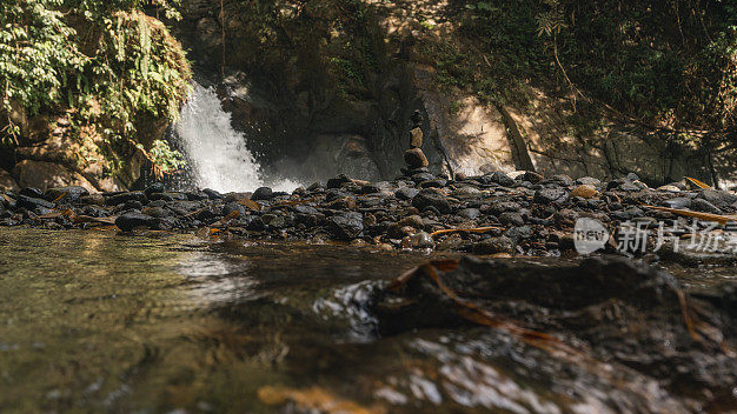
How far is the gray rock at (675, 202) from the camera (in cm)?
514.8
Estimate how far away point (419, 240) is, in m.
4.31
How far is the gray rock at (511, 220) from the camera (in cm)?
473.8
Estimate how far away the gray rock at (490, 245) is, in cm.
380.9
